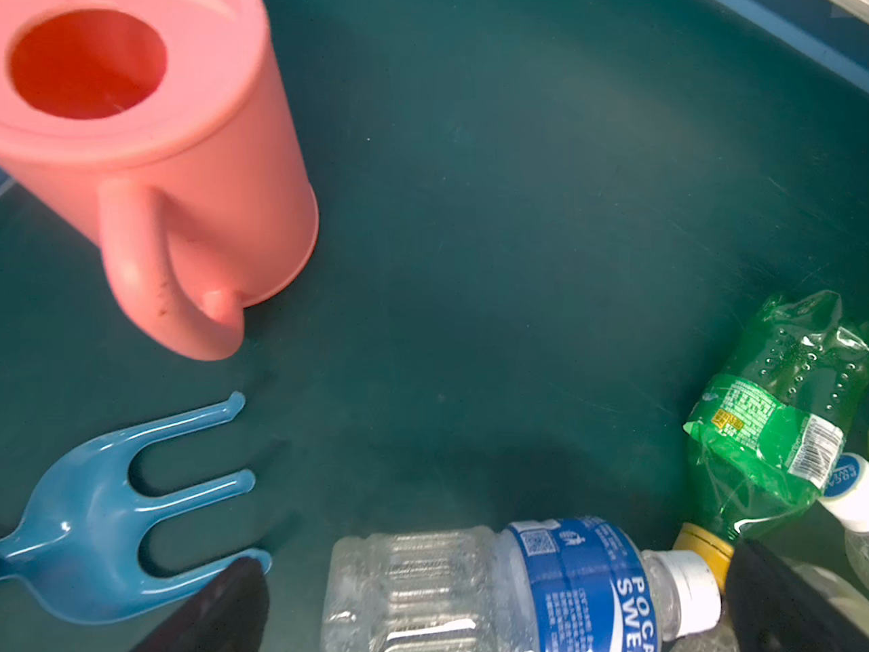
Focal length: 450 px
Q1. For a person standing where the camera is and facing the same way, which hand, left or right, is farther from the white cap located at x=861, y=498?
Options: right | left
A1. left

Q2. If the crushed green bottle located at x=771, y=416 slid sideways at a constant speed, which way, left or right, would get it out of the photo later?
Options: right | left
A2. left

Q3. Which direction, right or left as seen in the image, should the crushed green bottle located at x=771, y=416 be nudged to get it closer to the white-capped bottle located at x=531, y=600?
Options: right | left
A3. left

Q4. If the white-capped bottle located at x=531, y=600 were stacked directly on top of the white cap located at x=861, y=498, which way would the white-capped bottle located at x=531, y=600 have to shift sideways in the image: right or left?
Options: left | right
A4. right

